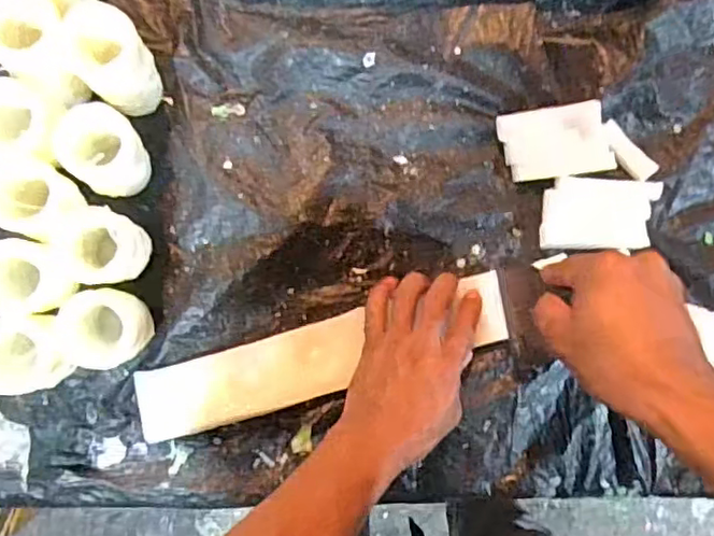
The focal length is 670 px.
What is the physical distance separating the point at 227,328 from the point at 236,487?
5.27 inches

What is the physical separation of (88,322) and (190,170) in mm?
164

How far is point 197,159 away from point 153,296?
12.0cm

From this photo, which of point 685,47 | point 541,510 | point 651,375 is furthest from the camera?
point 541,510

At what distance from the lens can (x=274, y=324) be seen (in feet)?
1.88

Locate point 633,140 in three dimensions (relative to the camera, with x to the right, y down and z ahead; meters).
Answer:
(0.255, -0.117, 0.612)

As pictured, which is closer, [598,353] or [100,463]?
[598,353]

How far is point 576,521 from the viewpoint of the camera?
1.36 m

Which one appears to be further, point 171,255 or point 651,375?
point 171,255

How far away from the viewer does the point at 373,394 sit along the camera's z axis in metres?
0.51

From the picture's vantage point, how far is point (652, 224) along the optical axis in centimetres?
60.1

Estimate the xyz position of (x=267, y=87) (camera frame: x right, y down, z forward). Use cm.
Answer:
(-7.8, -15.6, 57.5)

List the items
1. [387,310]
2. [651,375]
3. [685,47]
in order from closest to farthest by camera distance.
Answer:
[651,375] → [387,310] → [685,47]

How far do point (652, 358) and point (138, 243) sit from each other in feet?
1.19

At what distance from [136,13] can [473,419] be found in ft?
1.49

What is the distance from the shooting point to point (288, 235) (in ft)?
1.84

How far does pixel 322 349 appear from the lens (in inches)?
22.15

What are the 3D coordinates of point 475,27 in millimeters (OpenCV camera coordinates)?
(107, -216, 597)

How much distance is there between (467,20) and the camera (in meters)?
0.60

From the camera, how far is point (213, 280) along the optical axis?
559 millimetres

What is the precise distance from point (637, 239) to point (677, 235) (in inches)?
1.82

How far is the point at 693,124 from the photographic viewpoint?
618mm
